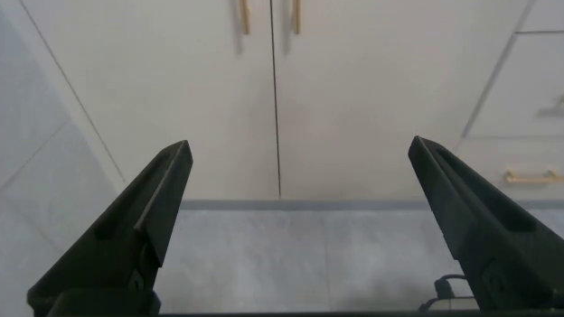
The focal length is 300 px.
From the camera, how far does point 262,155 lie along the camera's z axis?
0.659 meters

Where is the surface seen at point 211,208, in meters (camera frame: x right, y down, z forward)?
(-0.213, 0.147, 0.870)

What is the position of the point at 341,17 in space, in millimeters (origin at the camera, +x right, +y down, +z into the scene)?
(92, -220, 456)

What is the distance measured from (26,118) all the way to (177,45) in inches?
11.94

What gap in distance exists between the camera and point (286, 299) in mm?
688

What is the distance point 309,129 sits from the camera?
608 millimetres

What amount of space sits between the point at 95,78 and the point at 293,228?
23.15 inches

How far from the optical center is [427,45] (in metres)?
0.484

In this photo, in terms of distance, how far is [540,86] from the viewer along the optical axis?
1.746 ft

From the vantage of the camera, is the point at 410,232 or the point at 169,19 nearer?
the point at 169,19

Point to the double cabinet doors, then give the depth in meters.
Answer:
(277, 86), 0.539 meters

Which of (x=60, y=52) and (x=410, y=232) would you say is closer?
(x=60, y=52)

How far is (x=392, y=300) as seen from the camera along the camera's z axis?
2.233 feet

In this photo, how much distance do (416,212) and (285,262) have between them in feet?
1.361

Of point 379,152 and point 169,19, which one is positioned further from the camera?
point 379,152

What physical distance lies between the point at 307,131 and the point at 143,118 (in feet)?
1.109

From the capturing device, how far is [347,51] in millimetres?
493

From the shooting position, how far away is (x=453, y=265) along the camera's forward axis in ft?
2.424
